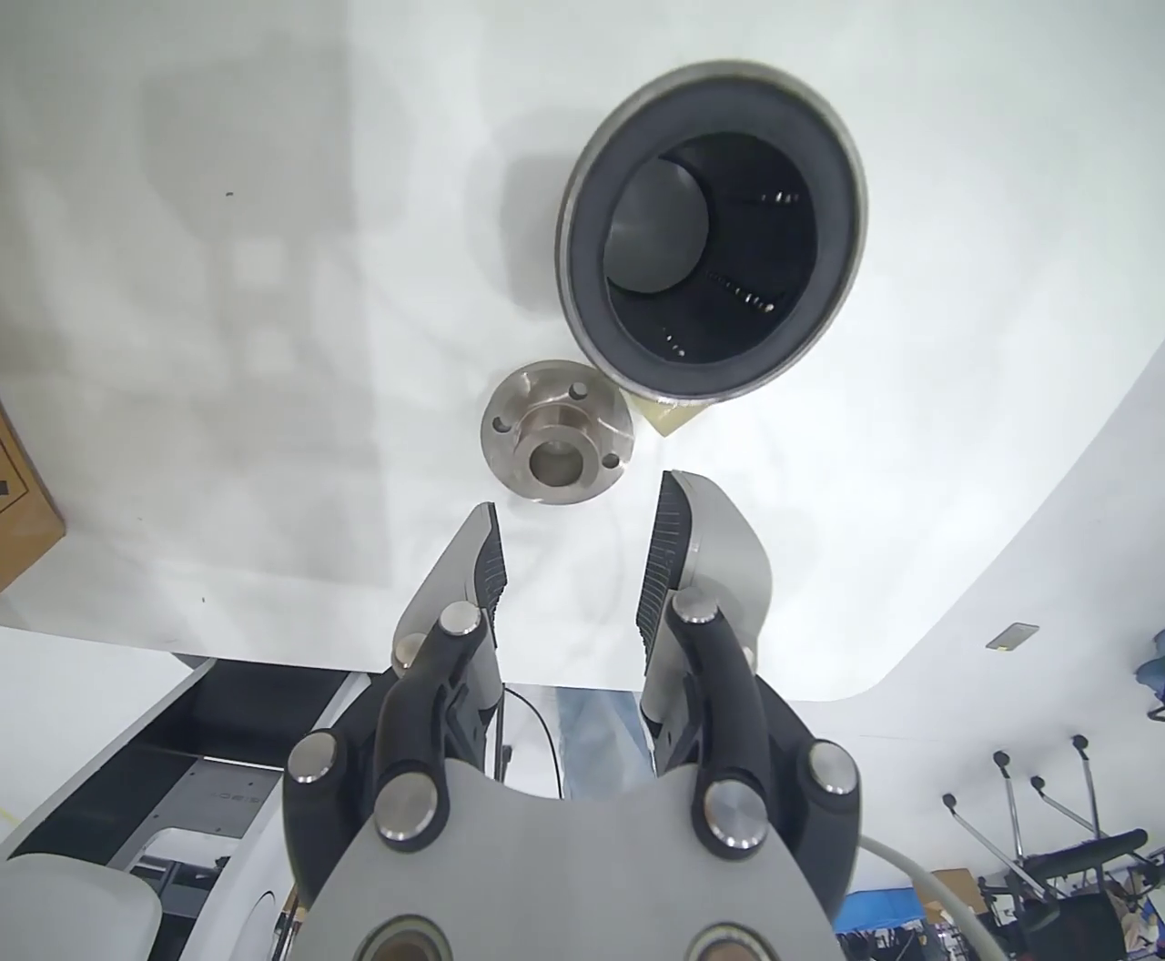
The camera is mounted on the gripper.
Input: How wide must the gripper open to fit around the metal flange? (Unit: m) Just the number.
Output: 0.055
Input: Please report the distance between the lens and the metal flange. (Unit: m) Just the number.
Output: 0.147
